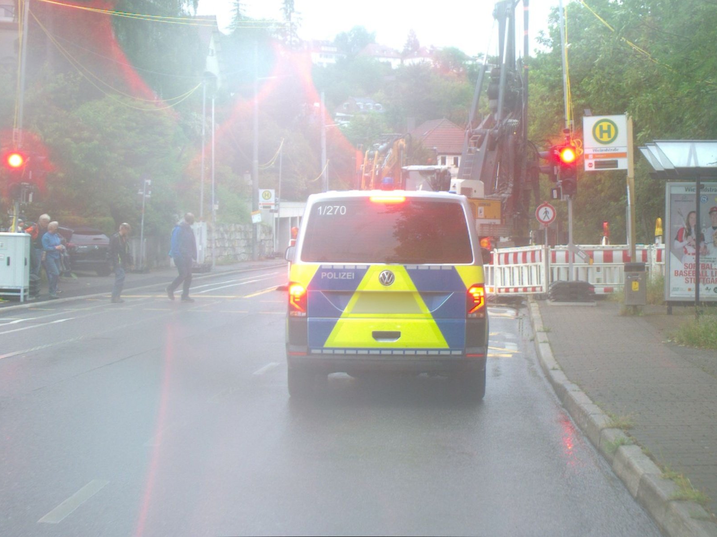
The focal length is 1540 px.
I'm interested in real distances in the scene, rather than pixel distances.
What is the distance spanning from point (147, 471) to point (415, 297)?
6501mm

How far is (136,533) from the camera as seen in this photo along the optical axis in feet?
25.3

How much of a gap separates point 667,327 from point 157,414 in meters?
11.5

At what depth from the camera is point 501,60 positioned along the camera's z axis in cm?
6439

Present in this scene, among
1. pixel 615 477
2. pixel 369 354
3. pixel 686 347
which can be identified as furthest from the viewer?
pixel 686 347

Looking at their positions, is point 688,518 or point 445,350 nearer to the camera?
point 688,518

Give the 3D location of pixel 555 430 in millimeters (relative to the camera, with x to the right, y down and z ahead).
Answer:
(1552, 1272, 12148)

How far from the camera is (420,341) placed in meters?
13.5

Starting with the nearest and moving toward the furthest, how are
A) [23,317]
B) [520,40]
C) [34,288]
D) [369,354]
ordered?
[369,354], [23,317], [34,288], [520,40]

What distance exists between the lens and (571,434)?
38.8 feet

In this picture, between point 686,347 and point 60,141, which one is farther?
point 60,141

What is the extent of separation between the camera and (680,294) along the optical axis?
2573 centimetres

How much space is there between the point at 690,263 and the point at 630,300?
424 cm

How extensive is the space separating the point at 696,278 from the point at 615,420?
49.8 ft

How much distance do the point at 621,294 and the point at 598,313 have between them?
4756 millimetres

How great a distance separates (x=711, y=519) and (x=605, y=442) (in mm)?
4052

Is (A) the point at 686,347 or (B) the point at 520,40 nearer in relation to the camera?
(A) the point at 686,347

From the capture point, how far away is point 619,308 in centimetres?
2745

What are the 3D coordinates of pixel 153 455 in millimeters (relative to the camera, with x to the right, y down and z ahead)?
(-1370, 1246, 10260)

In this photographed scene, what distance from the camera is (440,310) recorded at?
13.5 metres

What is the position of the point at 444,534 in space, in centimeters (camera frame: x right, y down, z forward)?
(43, 133, 772)

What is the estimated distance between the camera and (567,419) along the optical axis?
12.9m

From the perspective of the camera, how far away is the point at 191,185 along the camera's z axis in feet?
203
